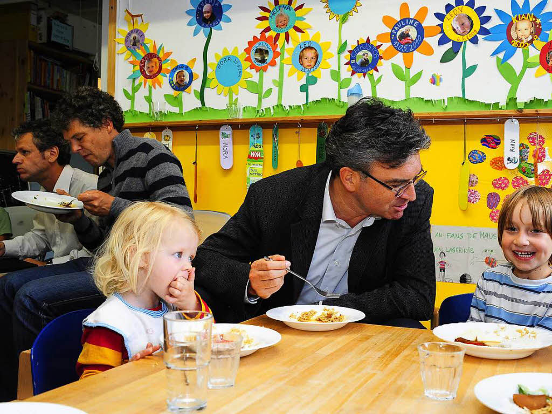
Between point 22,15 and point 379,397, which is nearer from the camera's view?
point 379,397

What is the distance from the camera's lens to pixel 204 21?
359cm

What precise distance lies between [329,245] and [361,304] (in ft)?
0.98

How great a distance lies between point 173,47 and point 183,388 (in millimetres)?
3239

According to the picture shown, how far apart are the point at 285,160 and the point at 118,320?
6.92 feet

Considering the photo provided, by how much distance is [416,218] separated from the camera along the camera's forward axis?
1869mm

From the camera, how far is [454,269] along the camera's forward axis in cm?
288

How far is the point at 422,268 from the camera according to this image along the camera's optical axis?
1.79 m

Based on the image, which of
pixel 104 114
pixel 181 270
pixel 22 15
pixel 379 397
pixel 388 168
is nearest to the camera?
pixel 379 397

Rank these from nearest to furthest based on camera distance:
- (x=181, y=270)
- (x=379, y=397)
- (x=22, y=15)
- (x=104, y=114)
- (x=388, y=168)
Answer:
(x=379, y=397) < (x=181, y=270) < (x=388, y=168) < (x=104, y=114) < (x=22, y=15)

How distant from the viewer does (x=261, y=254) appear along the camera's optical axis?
201cm

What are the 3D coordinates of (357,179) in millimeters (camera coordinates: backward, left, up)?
(-1860, -285, 95)

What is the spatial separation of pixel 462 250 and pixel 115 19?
289 cm

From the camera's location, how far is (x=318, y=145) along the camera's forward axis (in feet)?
10.4

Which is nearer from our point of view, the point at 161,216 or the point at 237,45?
the point at 161,216

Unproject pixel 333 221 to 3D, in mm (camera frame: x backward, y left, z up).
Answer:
(-1931, -208, -54)

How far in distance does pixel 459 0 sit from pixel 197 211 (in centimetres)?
182

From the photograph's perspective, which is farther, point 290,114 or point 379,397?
point 290,114

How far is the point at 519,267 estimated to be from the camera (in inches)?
69.2

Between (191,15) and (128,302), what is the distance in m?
2.71

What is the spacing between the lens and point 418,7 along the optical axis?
9.78 ft

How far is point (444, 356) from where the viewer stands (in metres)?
0.90

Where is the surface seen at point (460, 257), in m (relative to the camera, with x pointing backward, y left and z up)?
(-2.87, -0.99, -0.27)
